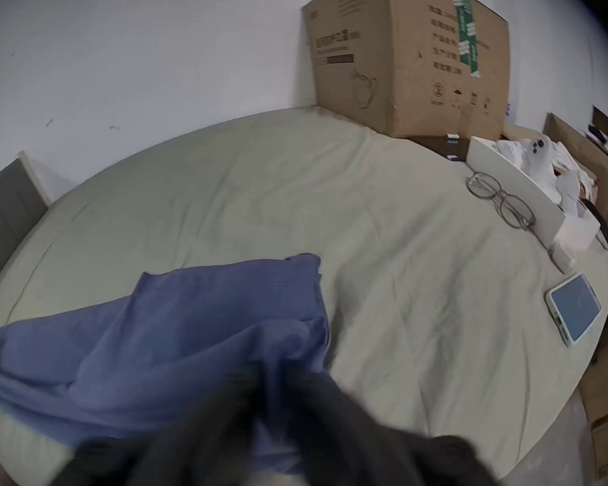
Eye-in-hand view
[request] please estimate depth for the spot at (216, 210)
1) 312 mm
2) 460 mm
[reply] 1
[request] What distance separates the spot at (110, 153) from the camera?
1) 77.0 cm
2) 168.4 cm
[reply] 1
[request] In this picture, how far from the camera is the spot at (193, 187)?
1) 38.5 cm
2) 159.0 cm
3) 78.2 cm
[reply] 1
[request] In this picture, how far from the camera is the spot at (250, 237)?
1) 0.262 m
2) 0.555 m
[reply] 1
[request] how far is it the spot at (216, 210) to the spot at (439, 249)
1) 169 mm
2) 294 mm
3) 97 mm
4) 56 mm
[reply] 2
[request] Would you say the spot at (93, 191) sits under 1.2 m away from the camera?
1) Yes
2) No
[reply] 1
